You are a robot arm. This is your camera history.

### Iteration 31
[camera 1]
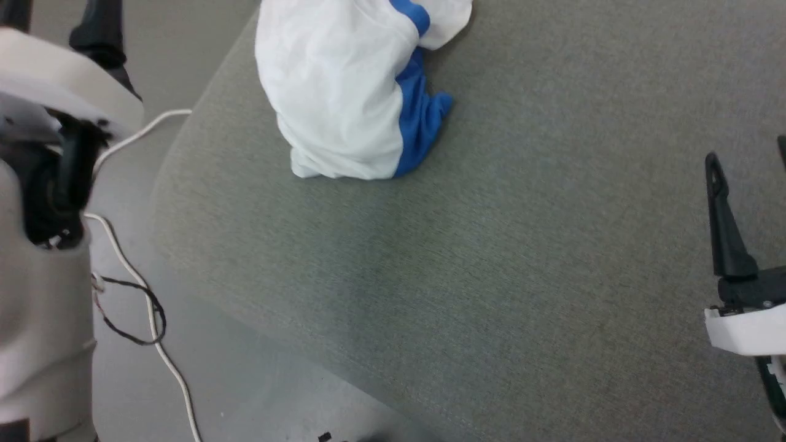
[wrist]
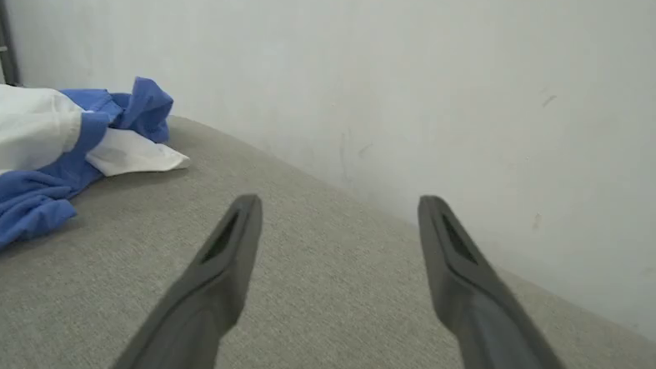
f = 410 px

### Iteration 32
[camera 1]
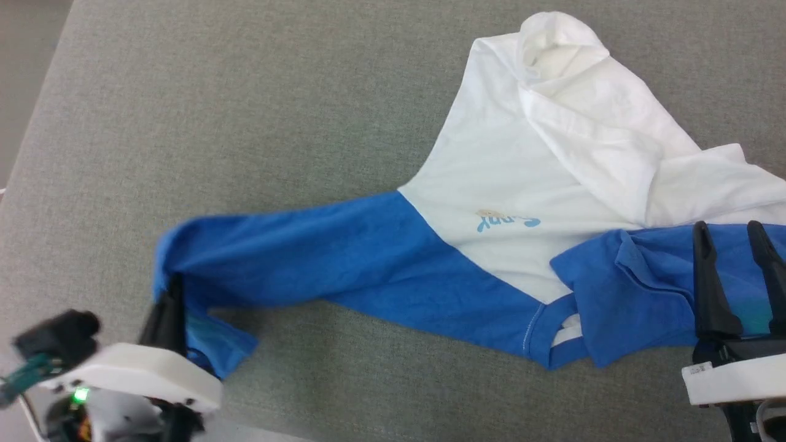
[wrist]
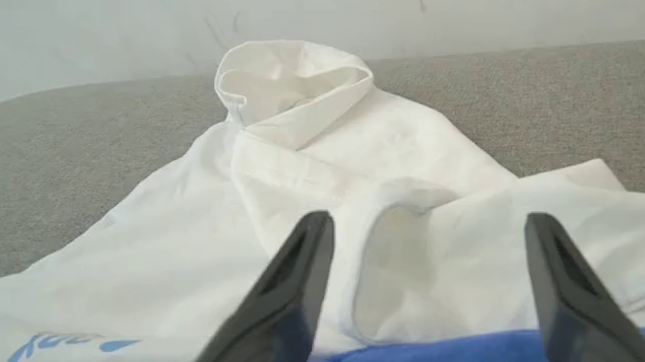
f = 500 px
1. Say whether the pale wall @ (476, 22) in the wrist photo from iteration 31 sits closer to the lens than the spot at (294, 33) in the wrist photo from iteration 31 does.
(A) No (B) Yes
(B) Yes
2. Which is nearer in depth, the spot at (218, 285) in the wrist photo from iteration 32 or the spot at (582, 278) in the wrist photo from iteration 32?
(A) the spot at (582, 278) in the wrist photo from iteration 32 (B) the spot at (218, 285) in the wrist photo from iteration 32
(A) the spot at (582, 278) in the wrist photo from iteration 32
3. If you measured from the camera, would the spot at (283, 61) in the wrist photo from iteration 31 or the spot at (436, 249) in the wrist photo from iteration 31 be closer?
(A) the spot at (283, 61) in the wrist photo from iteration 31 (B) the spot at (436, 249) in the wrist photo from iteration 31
(B) the spot at (436, 249) in the wrist photo from iteration 31
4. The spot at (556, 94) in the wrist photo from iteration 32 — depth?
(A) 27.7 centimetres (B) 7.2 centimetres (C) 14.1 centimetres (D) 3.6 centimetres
(A) 27.7 centimetres
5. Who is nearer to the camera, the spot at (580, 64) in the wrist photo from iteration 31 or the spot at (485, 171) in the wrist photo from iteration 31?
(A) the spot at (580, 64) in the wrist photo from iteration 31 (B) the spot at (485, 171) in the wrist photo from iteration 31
(A) the spot at (580, 64) in the wrist photo from iteration 31
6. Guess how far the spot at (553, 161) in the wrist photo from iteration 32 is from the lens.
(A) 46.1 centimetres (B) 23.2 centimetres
(B) 23.2 centimetres
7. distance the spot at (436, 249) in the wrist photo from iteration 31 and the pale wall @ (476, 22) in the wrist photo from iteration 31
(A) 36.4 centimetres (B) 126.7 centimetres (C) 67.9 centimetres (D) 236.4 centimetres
(A) 36.4 centimetres
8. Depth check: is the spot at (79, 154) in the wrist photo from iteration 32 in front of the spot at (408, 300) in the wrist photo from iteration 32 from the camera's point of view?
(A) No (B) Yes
(A) No
